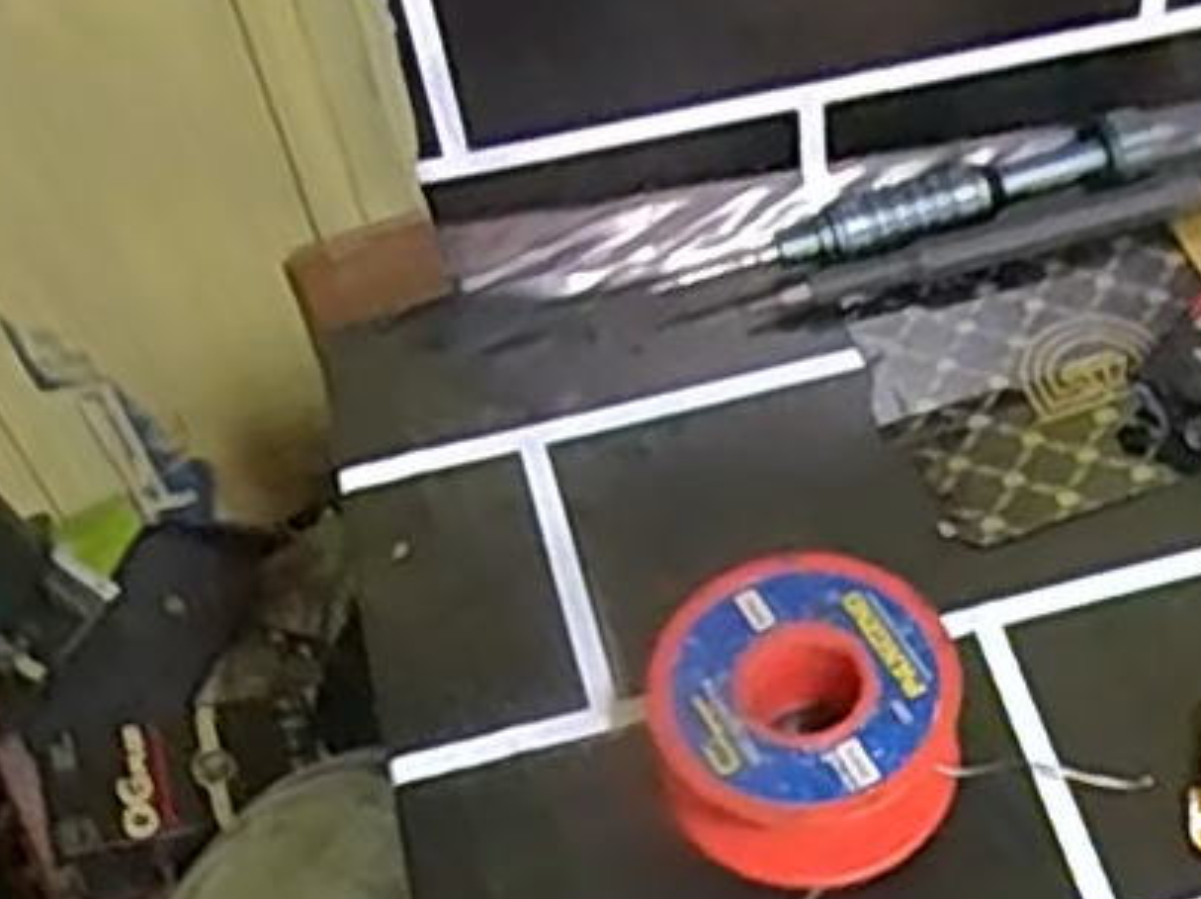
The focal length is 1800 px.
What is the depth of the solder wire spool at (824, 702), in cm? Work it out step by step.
Edge pixels: (802, 553), (802, 894)
Real size parallel to the image plane ≈ 6.1 cm
Size in the image = 894 - 553 = 341 px
Distance = focal length · real size / size in the image = 1800 · 6.1 / 341 = 32.2 cm
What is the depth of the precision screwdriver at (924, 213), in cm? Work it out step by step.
Edge pixels: (661, 272), (1127, 156)
Real size parallel to the image plane ≈ 10.5 cm
Size in the image = √((1127 - 661)² + (272 - 156)²) = 480 px
Distance = focal length · real size / size in the image = 1800 · 10.5 / 480 = 39.4 cm
